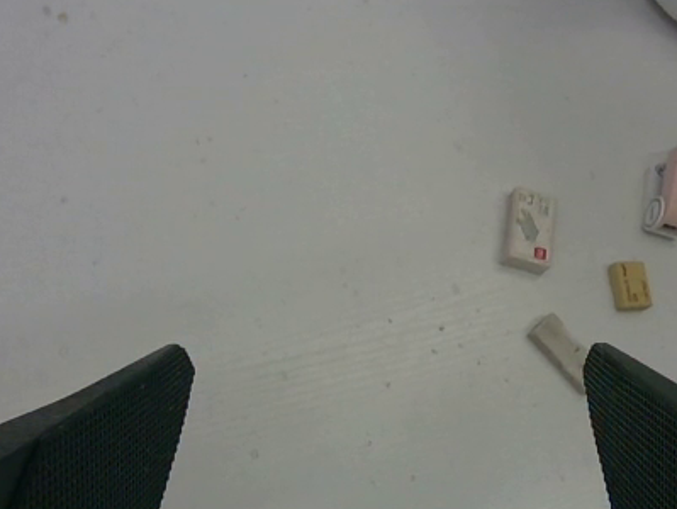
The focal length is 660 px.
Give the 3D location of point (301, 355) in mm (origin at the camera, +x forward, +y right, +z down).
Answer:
(396, -21, 60)

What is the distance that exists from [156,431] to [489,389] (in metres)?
0.300

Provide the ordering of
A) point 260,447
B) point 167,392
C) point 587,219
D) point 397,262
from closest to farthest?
1. point 167,392
2. point 260,447
3. point 397,262
4. point 587,219

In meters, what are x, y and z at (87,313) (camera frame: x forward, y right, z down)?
(0.391, -0.141, 0.034)

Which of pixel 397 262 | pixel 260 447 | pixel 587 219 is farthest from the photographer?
pixel 587 219

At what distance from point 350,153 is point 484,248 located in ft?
0.361

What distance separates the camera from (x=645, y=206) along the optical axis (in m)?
0.462

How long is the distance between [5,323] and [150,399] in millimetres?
291

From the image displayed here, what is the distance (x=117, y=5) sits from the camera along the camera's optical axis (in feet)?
1.541

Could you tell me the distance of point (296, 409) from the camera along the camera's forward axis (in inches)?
15.11

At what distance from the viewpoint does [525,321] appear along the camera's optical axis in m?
0.421

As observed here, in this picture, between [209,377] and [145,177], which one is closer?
[209,377]

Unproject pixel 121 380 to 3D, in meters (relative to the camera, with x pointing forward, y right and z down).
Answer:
(0.125, -0.039, 0.023)

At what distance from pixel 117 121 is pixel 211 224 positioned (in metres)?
0.091

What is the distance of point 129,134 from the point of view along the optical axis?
435 millimetres

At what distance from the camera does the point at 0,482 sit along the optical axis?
0.086 meters

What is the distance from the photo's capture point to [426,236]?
434 mm

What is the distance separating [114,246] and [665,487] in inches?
14.22

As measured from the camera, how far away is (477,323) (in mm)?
416

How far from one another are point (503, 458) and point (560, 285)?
0.405 feet

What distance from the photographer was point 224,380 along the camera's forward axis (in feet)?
1.265

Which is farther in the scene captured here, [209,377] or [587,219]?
[587,219]

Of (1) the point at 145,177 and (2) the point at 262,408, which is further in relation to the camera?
(1) the point at 145,177
